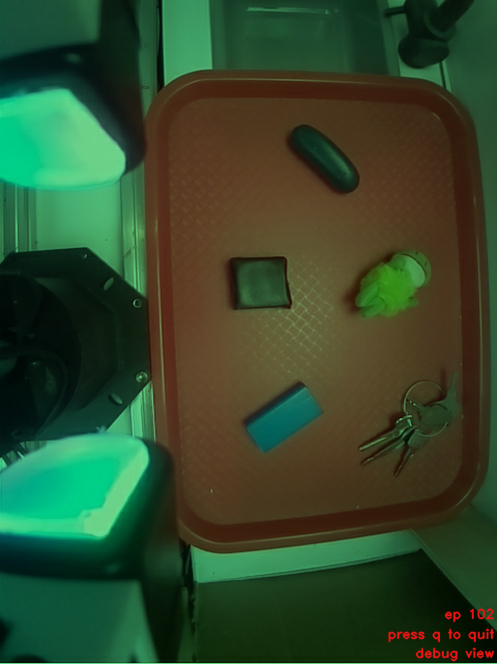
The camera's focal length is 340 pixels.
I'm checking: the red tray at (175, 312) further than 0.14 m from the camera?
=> yes
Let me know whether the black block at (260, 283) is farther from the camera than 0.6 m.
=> no
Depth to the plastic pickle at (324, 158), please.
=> 0.276 m
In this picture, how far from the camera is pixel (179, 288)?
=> 0.284 m
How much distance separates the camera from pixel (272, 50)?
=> 0.295 m
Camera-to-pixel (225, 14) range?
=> 0.290 m
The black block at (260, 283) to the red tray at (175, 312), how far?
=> 0.074 m
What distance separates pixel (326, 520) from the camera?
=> 0.298 m
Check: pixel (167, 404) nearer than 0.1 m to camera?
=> no
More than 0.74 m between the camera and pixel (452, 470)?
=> no
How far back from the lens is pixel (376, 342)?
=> 0.301 m
